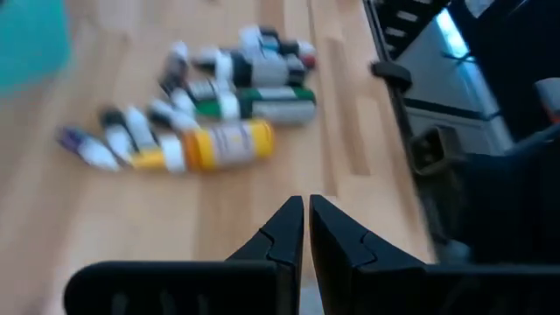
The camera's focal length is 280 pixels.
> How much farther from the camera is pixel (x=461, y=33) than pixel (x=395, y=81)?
179.3 centimetres
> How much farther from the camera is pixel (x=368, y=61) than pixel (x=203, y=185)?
15.1 centimetres
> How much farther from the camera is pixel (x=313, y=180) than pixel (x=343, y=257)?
22.1 centimetres
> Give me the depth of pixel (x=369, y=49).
41.5 centimetres
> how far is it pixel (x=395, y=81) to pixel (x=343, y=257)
38.4 centimetres
